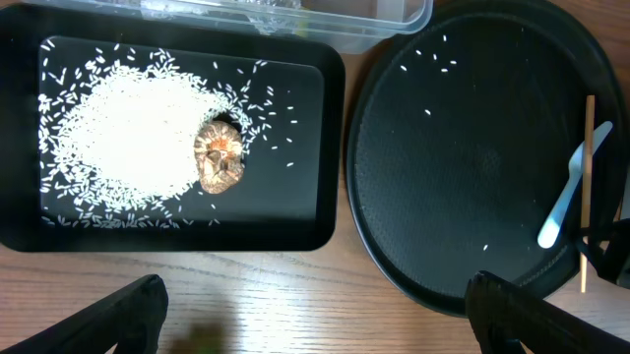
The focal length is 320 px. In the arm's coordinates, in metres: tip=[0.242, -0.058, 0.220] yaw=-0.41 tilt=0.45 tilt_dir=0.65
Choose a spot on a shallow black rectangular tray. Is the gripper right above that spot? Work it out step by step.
Shallow black rectangular tray: pixel (277, 209)
Where the gripper would land: (263, 195)
Gap right in the picture: about 0.014 m
Gap up in the picture: about -0.015 m
Picture right, in the arm's axes = (cos(yaw), sin(yaw)) = (cos(-0.41), sin(-0.41)) = (0.917, -0.399)
Picture up, in the arm's axes = (-sin(yaw), cos(yaw)) = (0.399, 0.917)
Move = gap right * picture right + gap up * picture up = 0.014 * (0.917, -0.399) + (-0.015) * (0.399, 0.917) = (0.007, -0.019) m
New position = tip + move = (0.242, -0.058) + (0.007, -0.019) = (0.249, -0.077) m
Distance to move = sqrt(0.007^2 + (-0.019)^2) = 0.02025 m
Lined up (within 0.02 m)? 0.02025 >= 0.02, so no
